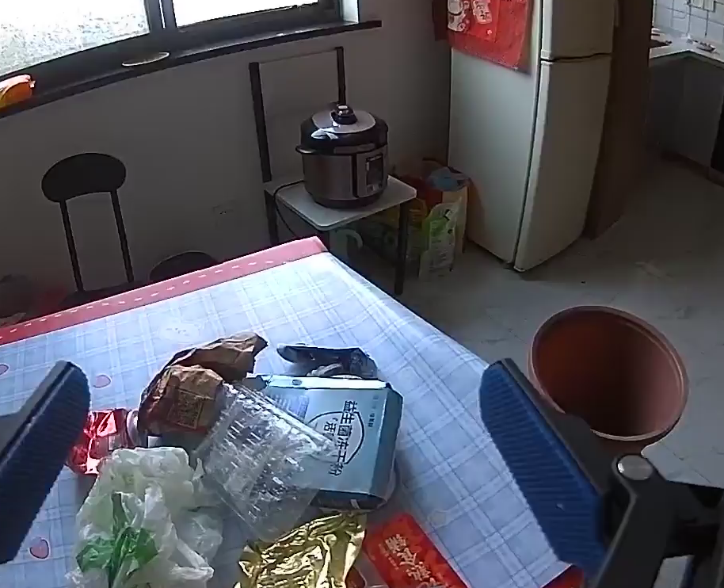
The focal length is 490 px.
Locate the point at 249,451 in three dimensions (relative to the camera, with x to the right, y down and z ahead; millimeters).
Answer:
(-101, 151, 439)

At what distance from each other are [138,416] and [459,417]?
1.140 feet

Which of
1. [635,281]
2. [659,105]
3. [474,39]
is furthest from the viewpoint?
[659,105]

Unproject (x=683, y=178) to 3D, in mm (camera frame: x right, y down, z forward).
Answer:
(2160, -661, 2656)

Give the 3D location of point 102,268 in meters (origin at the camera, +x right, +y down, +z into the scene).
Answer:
(-0.866, -0.071, 1.477)

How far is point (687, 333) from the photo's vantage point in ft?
5.381

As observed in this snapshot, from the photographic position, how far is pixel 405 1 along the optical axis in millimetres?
1640

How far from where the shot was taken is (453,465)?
1.638 ft

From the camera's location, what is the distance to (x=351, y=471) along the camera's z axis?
42.3 centimetres

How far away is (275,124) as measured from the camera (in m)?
1.608

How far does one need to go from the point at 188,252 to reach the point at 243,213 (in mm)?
247

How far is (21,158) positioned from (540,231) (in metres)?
1.849

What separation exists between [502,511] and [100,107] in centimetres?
140.0

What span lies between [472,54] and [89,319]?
5.154 feet

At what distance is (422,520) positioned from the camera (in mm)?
455

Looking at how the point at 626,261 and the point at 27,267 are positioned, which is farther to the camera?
the point at 626,261

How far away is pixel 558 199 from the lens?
1820 millimetres

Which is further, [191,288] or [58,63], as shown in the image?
[58,63]

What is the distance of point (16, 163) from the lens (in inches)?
43.77

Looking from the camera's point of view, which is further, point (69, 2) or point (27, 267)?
point (27, 267)

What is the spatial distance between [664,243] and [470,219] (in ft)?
3.512

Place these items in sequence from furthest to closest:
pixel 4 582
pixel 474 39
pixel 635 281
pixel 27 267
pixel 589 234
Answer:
pixel 589 234 > pixel 635 281 > pixel 474 39 > pixel 27 267 > pixel 4 582

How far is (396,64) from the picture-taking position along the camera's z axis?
177.4 centimetres
